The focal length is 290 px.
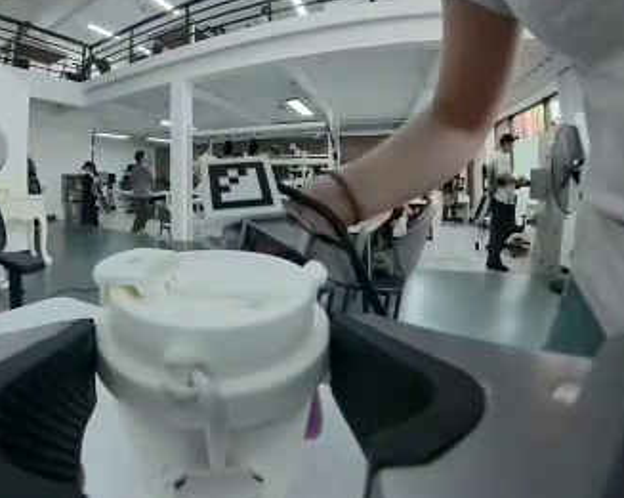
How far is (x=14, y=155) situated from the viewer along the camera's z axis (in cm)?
186.8

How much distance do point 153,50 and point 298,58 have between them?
283.2 centimetres

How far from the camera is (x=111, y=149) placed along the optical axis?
206.47 inches

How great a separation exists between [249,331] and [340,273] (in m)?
0.197

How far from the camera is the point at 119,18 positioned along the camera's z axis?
4.374 m

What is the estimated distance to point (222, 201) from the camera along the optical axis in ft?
0.720

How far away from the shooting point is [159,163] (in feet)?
19.348

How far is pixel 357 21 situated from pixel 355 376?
12.143 feet

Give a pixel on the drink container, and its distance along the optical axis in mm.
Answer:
(210, 342), 67 mm

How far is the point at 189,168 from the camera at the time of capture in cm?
374.2

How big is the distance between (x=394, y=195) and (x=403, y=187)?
0.051ft

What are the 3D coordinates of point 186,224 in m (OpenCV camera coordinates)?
(-1.763, -0.312, 3.818)

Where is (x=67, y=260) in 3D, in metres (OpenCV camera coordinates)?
(-2.731, 0.274, 2.563)

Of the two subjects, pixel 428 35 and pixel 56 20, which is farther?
pixel 56 20

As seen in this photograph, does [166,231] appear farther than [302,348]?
Yes

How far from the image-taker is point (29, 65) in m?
2.621

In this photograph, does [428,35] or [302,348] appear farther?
[428,35]

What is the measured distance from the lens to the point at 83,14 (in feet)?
12.177
